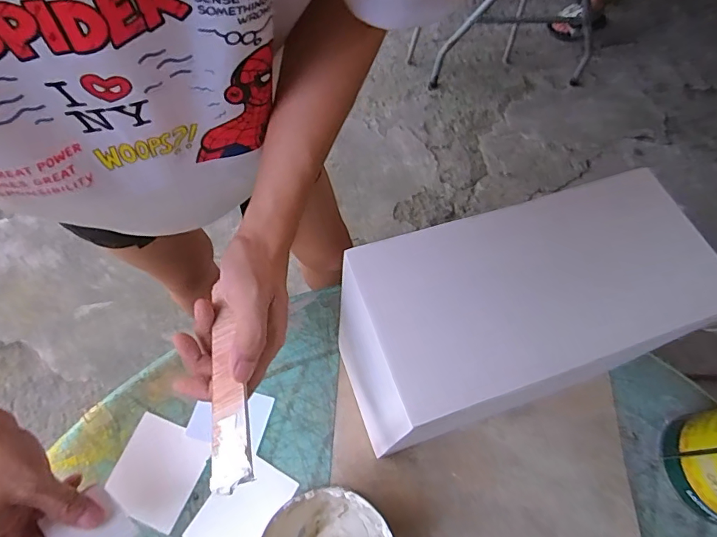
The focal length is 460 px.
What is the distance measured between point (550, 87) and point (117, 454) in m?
1.719

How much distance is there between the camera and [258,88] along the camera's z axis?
12.68 inches

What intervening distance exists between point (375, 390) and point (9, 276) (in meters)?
1.282

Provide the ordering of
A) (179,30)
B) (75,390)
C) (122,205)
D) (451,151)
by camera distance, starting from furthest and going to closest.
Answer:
1. (451,151)
2. (75,390)
3. (122,205)
4. (179,30)

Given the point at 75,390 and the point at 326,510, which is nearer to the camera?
the point at 326,510

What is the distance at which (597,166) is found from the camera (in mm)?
1515

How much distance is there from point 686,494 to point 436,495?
0.831 feet

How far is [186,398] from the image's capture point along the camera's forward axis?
46.2 cm

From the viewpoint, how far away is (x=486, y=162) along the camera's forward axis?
60.08 inches

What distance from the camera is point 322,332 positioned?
1.665 feet

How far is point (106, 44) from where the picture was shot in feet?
0.806

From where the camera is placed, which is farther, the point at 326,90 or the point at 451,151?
the point at 451,151

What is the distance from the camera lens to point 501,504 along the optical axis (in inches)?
17.33

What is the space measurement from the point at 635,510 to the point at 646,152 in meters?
1.440

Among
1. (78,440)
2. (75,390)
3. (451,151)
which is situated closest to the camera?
(78,440)

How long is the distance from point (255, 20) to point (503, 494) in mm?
451

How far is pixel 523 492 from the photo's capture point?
0.446 m

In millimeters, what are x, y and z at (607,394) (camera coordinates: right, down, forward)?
(268, 136, 494)

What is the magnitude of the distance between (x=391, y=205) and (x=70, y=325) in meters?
0.942

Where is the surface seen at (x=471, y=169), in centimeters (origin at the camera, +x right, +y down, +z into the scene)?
(37.0, -32.7, 151.2)

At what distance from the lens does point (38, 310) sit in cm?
119.0

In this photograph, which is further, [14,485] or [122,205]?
[122,205]

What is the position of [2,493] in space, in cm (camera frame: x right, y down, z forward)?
(-23.7, 15.0, 30.7)
